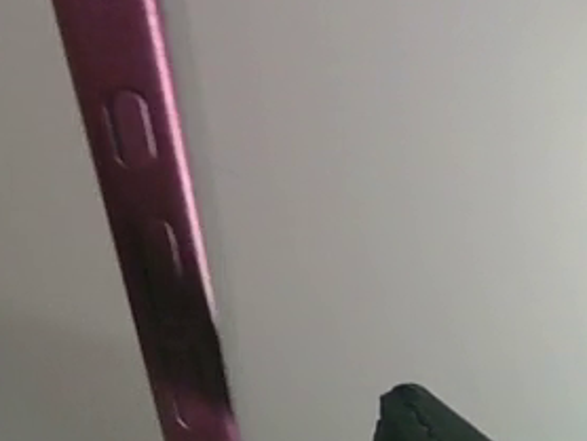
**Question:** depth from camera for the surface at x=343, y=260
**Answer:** 721 mm.

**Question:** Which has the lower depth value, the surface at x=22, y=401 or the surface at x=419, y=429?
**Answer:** The surface at x=419, y=429.

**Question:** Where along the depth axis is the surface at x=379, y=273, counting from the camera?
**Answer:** 722 mm.

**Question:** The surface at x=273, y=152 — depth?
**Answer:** 699 mm.

